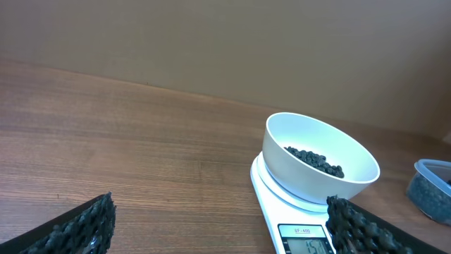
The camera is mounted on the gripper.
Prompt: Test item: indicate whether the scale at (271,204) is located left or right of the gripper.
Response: To line up with the scale at (271,204), the gripper must shift right.

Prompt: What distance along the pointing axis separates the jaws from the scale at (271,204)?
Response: Moving straight along its axis, the tool tip reaches the level of the scale at (271,204) after 16.3 centimeters.

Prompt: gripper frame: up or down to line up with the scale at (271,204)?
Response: To aim directly at the scale at (271,204), the end effector must shift, in its own frame, down.

